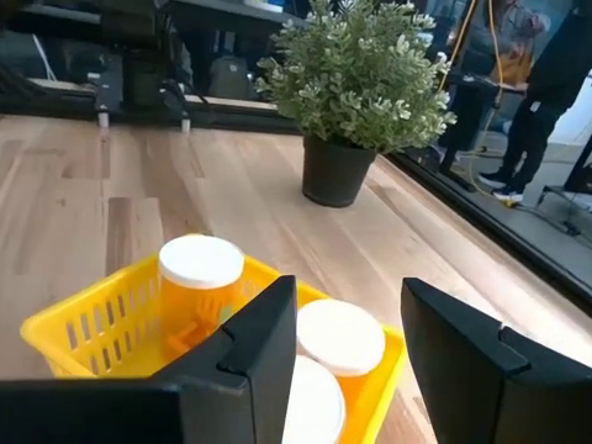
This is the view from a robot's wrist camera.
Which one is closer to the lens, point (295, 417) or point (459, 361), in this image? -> point (459, 361)
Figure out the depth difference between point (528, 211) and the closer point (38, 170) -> 98.3in
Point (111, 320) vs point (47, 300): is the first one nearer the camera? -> yes
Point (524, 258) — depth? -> 16.8in
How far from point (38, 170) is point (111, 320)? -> 10.7in
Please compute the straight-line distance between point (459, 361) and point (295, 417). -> 3.8in
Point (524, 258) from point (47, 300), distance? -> 17.4in
